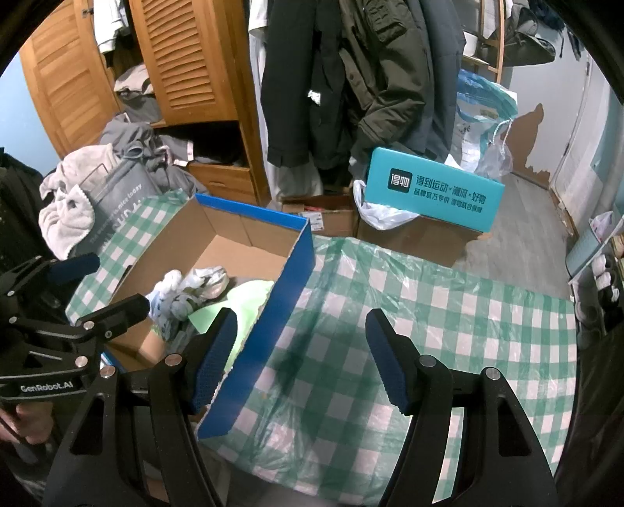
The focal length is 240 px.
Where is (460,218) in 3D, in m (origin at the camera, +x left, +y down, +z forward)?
(-0.382, -0.082, 0.490)

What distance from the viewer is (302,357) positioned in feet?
1.01

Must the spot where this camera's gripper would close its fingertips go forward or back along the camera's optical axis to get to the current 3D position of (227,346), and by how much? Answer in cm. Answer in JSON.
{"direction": "back", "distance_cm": 2.8}

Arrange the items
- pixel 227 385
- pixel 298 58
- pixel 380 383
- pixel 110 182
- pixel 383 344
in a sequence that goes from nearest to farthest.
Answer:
pixel 383 344 → pixel 227 385 → pixel 380 383 → pixel 298 58 → pixel 110 182

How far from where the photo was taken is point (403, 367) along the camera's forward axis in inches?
2.78

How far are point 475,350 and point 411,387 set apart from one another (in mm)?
357

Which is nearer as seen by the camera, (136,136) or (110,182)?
(110,182)

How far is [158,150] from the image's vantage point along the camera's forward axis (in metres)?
0.83

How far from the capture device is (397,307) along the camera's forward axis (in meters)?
0.35

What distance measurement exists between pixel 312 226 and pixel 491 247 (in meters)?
0.79

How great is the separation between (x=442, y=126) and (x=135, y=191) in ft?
2.69

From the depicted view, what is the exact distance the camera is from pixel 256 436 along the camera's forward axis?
244 mm

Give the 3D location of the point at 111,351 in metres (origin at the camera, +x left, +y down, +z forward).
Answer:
(0.288, 0.150, 0.256)

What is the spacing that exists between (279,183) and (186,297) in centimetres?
60.8

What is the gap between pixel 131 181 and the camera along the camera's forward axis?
551 mm

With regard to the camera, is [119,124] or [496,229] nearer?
[119,124]

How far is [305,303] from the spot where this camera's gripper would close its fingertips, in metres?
0.24

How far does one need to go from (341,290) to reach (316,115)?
0.44m

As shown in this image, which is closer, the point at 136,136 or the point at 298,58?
the point at 298,58

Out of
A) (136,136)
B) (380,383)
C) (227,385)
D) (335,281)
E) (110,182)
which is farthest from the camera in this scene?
(136,136)

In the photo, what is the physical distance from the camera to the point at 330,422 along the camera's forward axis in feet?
0.85

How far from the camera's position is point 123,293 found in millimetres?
292

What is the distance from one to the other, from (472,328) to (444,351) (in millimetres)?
68

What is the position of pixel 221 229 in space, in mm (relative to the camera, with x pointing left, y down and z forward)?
(155, -44, 445)

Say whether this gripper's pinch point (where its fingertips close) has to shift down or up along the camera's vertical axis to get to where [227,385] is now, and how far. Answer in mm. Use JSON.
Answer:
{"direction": "down", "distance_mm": 99}

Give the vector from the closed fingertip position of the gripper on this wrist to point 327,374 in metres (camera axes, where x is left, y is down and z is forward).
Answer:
(-0.033, 0.130, 0.168)

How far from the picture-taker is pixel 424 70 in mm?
324
